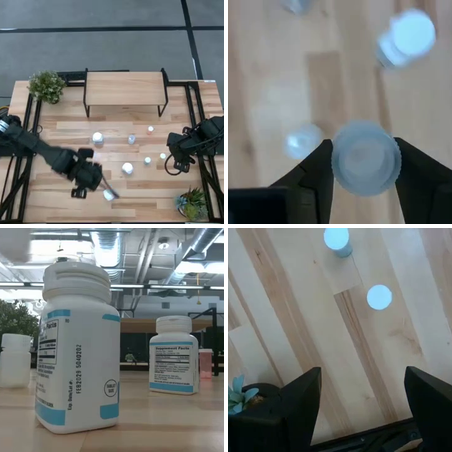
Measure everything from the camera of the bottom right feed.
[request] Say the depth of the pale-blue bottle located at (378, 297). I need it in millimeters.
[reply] The pale-blue bottle located at (378, 297) lies at roughly 214 millimeters from the camera.
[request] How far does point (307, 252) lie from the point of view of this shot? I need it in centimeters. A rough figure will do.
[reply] The z-distance from the camera to point (307, 252) is 27 centimeters.
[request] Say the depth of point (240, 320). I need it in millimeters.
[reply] Point (240, 320) is at a depth of 311 millimeters.
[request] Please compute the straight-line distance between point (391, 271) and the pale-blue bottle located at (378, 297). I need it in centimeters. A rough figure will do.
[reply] The vector from point (391, 271) to the pale-blue bottle located at (378, 297) has a length of 7 centimeters.
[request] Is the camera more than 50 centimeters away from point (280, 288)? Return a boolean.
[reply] false
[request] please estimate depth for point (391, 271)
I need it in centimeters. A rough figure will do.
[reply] In this image, the depth of point (391, 271) is roughly 26 centimeters.
